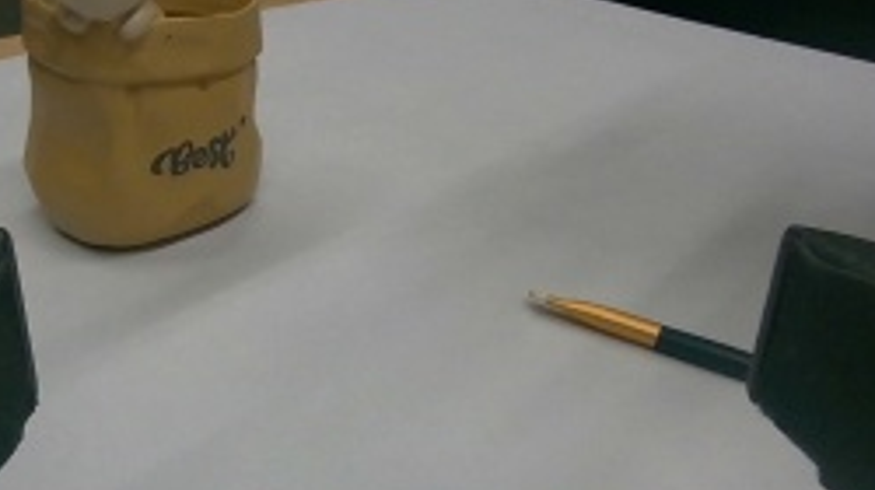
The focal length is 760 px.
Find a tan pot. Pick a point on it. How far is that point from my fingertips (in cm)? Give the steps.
Where the fingertips would meet: pixel (373, 254), depth ≈ 10.8 cm
Tan pot: pixel (141, 141), depth ≈ 24.2 cm
Forward = object depth - fingertip depth = 24.2 - 10.8 = 13.4 cm
Right of the fingertips ≈ -6.8 cm
Down from the fingertips ≈ -4.2 cm
Distance = sqrt(forward^2 + right^2 + down^2) = sqrt(13.4^2 + (-6.8)^2 + (-4.2)^2) = 15.6 cm
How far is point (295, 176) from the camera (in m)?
0.321
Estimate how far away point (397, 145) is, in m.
0.354
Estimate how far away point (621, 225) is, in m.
0.303
